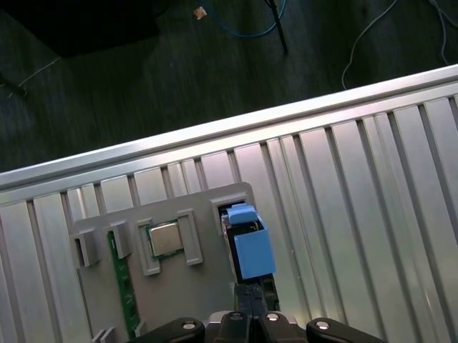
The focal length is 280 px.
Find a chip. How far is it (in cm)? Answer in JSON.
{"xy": [164, 239], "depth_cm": 30.5}
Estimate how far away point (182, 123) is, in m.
1.11
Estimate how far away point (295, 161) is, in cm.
33.1
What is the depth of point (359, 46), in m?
1.18
